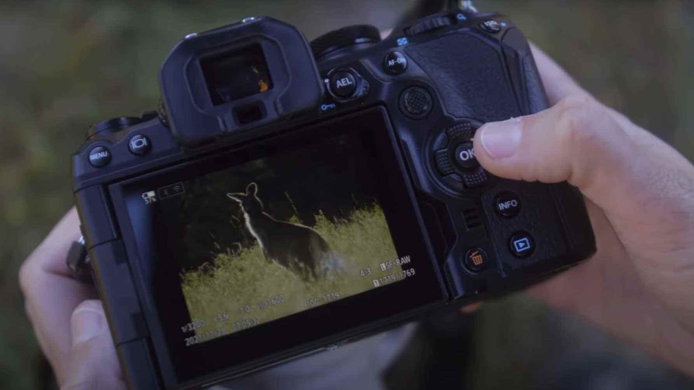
Question: What depth does the camera see the black camera body at x=313, y=194 at? Tell me briefly.
Answer: 0.265 m from the camera.

Question: What distance separates the camera lcd screen at x=278, y=242 from the camera? Tell me briefly.
Answer: Somewhere near 0.264 m.

Question: Please give distance of the camera lcd screen at x=278, y=242 from the mode dial at x=344, y=39. Tell me briefly.
Answer: Looks like 0.060 m.

Question: Please report the distance between the lens and the mode dial at x=344, y=39. Tell me briefly.
Answer: Estimated at 0.275 m.

